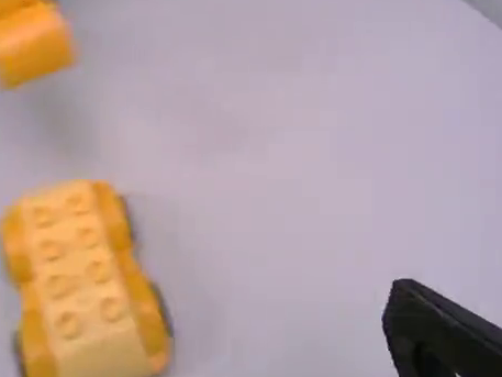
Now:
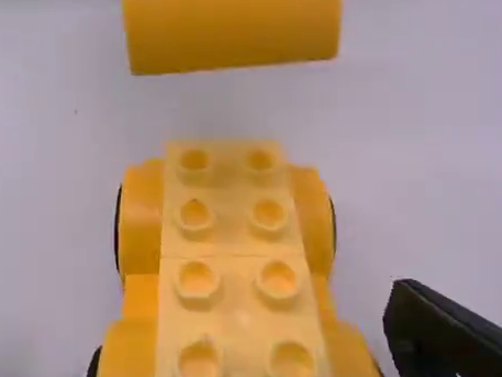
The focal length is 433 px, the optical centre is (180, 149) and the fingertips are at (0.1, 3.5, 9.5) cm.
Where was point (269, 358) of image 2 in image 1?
[99, 308]
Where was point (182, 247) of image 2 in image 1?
[44, 269]
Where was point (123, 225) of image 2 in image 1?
[8, 257]
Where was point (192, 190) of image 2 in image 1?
[42, 232]
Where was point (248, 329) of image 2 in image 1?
[87, 298]
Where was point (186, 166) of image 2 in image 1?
[35, 218]
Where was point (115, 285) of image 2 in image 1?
[12, 294]
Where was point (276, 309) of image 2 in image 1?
[98, 284]
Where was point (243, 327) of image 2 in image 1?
[84, 299]
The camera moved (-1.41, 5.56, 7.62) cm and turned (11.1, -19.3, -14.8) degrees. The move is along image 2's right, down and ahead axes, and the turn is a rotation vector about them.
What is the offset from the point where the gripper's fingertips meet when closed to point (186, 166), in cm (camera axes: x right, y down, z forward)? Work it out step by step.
Match in image 1: (35, 218)
Lens distortion: small
With the camera's turn undone = (35, 218) rotated by (-11.1, 19.3, 14.8) degrees = (159, 280)
Disparity in y = 280 - 166 = 114 px
Pixels from centre = 280 - 149 = 131 px
Depth = (focal length * move down - pixels from centre * move ahead) / disparity = (433 * 5.56 - 131 * 7.62) / 114 = (2407.48 - 998.22) / 114 = 1409.26 / 114 = 12.4 cm
Right of the camera = (x - centre x) * depth / focal length = (186 - 180) * 12.4 / 433 = 0.2 cm
Down from the camera = (y - centre y) * depth / focal length = (166 - 149) * 12.4 / 433 = 0.5 cm
Offset = (right, down, depth) - fingertips = (0.2, 0.5, 12.4) - (0.1, 3.5, 9.5) = (0.1, -3.0, 2.9) cm
If I closed now, would that point be between the fingertips? no
